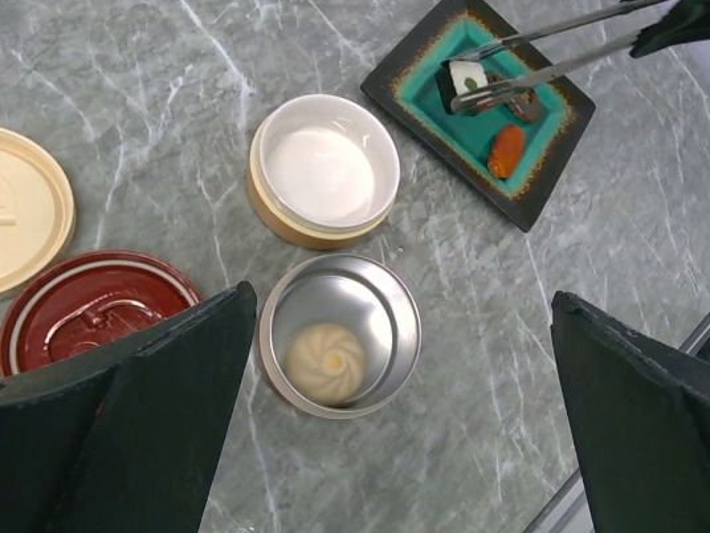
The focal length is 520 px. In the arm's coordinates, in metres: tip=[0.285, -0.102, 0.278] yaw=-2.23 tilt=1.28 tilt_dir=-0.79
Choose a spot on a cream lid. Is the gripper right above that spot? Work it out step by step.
Cream lid: pixel (36, 196)
Spot straight below the gripper: (270, 378)
Gap right in the picture ≈ -0.163 m
Gap up in the picture ≈ 0.109 m
Picture right, in the arm's axes = (cos(yaw), sin(yaw)) = (cos(-2.23), sin(-2.23)) = (-0.612, -0.790)
Picture up, in the arm's axes = (-sin(yaw), cos(yaw)) = (0.790, -0.612)
Move = gap right · picture right + gap up · picture up = -0.163 · (-0.612, -0.790) + 0.109 · (0.790, -0.612) = (0.186, 0.062) m
Goal = tip + move = (0.285, -0.102) + (0.186, 0.062) = (0.471, -0.040) m
Distance to move = √(0.186² + 0.062²) = 0.196 m
Lined up (within 0.02 m)? 0.196 ≥ 0.02, so no
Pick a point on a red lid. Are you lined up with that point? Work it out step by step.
Red lid: pixel (96, 298)
Spot straight below the gripper: (270, 378)
Gap right in the picture ≈ -0.115 m
Gap up in the picture ≈ 0.046 m
Picture right, in the arm's axes = (cos(yaw), sin(yaw)) = (cos(-2.23), sin(-2.23)) = (-0.612, -0.790)
Picture up, in the arm's axes = (-sin(yaw), cos(yaw)) = (0.790, -0.612)
Move = gap right · picture right + gap up · picture up = -0.115 · (-0.612, -0.790) + 0.046 · (0.790, -0.612) = (0.107, 0.063) m
Goal = tip + move = (0.285, -0.102) + (0.107, 0.063) = (0.392, -0.039) m
Distance to move = √(0.107² + 0.063²) = 0.124 m
Lined up (within 0.02 m)? 0.124 ≥ 0.02, so no
